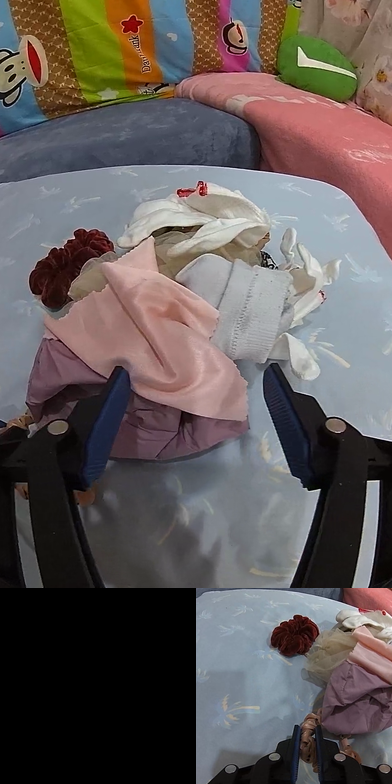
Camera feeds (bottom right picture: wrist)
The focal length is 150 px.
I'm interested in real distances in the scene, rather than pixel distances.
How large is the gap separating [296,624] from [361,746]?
0.202 metres

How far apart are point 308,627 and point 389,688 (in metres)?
0.149

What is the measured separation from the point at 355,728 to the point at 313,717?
46 mm

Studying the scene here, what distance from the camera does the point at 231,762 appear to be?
0.122 meters

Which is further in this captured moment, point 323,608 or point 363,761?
point 323,608

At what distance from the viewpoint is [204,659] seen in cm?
18.4

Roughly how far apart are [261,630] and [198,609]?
0.207 m

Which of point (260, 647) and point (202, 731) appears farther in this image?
point (260, 647)

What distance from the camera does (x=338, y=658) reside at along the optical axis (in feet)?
0.526

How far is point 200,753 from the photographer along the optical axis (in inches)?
4.66

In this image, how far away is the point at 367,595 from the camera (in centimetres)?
48.1

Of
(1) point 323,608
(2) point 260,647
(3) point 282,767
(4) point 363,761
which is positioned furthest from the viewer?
(1) point 323,608

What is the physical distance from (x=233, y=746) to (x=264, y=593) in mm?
373

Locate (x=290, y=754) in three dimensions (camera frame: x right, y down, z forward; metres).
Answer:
(-0.003, 0.040, 0.079)

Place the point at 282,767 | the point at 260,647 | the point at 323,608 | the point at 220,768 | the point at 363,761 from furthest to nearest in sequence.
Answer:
the point at 323,608 → the point at 260,647 → the point at 363,761 → the point at 220,768 → the point at 282,767

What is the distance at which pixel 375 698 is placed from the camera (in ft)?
0.411

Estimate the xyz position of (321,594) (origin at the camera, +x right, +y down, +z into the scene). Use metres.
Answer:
(0.117, -0.437, 0.576)

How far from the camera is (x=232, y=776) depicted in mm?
58

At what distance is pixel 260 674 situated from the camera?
18.4 centimetres

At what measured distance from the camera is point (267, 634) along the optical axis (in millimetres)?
228

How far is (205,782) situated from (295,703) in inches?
5.48

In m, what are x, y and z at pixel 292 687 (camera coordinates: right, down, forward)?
(-0.001, 0.002, 0.181)

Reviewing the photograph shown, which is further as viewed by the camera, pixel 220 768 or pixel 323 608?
pixel 323 608
